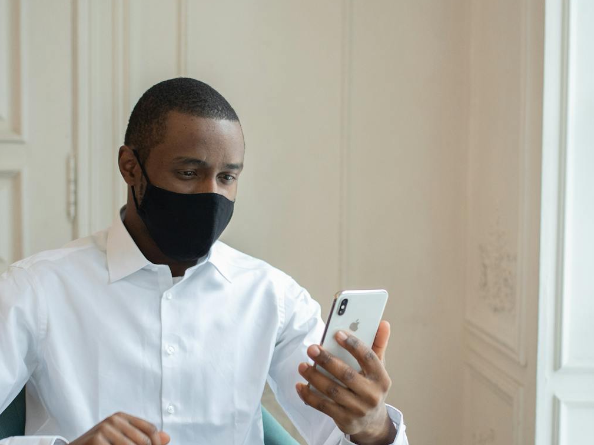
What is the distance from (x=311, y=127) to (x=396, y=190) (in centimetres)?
33

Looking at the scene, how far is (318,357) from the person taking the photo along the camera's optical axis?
1349 millimetres

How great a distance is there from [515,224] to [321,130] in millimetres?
777

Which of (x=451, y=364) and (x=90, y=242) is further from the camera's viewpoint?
(x=451, y=364)

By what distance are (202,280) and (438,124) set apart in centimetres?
146

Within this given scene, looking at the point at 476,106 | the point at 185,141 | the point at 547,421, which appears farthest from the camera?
the point at 476,106

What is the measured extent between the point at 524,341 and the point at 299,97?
1.08m

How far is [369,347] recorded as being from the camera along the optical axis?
1.40 m

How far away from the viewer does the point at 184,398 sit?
62.9 inches

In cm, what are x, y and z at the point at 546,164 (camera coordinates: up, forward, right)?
(14, 222, 59)

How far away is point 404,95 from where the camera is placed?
9.63 feet

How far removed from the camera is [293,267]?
2.94 m

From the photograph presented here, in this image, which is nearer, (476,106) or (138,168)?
(138,168)

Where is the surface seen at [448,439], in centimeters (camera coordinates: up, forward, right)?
(-70, 295, 49)

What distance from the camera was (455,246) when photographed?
2942 mm

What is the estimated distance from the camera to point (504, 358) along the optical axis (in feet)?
8.12

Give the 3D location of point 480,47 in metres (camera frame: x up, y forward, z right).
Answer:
(0.52, 2.82, 0.55)

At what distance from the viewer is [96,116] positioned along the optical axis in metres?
2.93

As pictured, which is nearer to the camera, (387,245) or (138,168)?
(138,168)

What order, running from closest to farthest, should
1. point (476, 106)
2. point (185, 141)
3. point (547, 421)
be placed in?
point (185, 141)
point (547, 421)
point (476, 106)

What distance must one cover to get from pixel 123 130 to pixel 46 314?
1410 millimetres

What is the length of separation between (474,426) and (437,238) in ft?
1.95

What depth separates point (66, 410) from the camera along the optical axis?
5.10 feet
